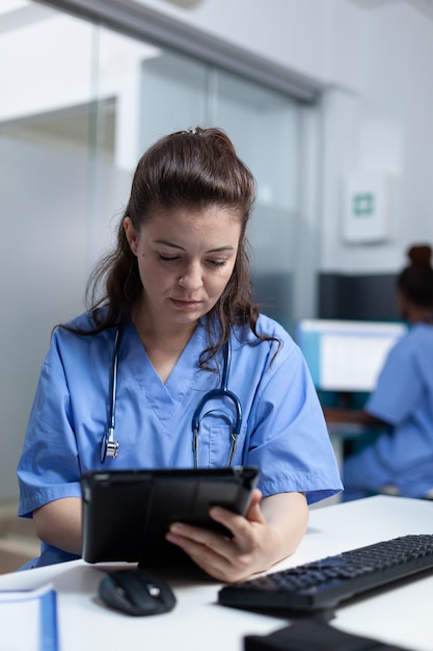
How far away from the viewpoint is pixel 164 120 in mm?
3250

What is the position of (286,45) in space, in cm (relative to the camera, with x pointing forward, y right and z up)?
(365, 30, 121)

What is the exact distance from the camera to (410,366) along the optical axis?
326cm

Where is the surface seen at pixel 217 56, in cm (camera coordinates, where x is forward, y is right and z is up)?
(346, 0, 110)

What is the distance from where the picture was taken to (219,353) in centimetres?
147

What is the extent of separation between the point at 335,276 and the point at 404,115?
82 centimetres

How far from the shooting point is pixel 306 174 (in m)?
4.11

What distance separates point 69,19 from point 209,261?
186 centimetres

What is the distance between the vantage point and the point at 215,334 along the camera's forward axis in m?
1.49

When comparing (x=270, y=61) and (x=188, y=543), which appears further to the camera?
(x=270, y=61)

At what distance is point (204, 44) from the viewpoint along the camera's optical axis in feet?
11.0

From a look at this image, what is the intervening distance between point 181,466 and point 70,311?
5.16 feet

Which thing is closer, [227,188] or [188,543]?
[188,543]

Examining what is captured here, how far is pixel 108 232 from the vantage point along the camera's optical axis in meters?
2.97

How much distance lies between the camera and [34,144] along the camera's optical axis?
271 centimetres

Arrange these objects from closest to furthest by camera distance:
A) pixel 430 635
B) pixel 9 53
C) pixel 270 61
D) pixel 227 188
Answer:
pixel 430 635
pixel 227 188
pixel 9 53
pixel 270 61

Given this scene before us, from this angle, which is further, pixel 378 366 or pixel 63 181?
pixel 378 366

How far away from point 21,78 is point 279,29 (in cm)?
138

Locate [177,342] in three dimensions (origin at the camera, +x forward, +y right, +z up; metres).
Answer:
(1.48, -0.07, -0.03)

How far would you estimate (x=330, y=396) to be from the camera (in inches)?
158

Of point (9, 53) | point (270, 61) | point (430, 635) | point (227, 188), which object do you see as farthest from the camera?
point (270, 61)

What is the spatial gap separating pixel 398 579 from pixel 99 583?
382 millimetres

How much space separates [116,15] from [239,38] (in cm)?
60
